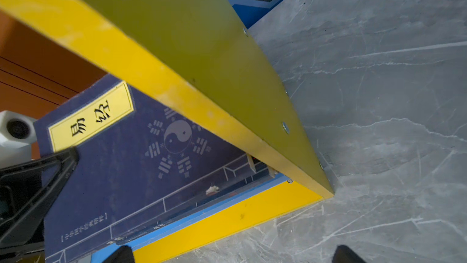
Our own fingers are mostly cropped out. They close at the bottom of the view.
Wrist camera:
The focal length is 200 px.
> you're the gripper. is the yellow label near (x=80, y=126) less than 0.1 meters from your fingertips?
No.
